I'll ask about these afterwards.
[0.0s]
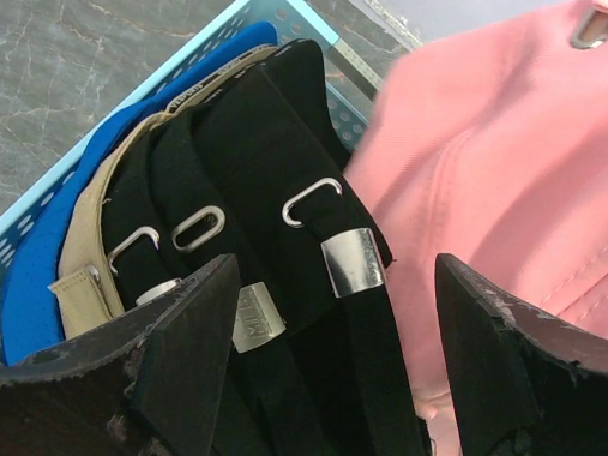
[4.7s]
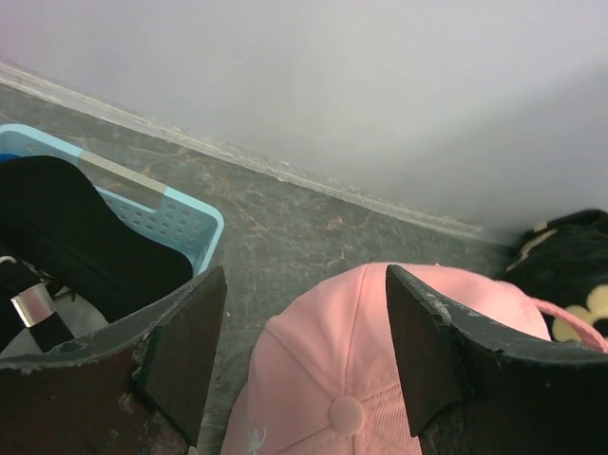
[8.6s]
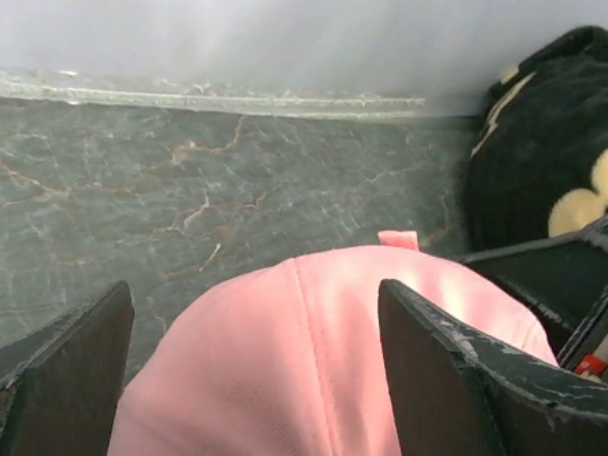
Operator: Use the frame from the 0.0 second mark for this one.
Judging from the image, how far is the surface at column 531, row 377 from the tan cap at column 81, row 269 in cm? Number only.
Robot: 16
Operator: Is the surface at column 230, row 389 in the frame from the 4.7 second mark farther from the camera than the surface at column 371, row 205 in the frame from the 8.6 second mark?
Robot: No.
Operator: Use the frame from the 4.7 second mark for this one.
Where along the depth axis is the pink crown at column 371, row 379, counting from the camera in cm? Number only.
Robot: 18
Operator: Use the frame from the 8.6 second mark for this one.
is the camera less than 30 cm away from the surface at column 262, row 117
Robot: No.
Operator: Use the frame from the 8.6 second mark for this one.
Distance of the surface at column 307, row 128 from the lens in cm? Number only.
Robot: 57
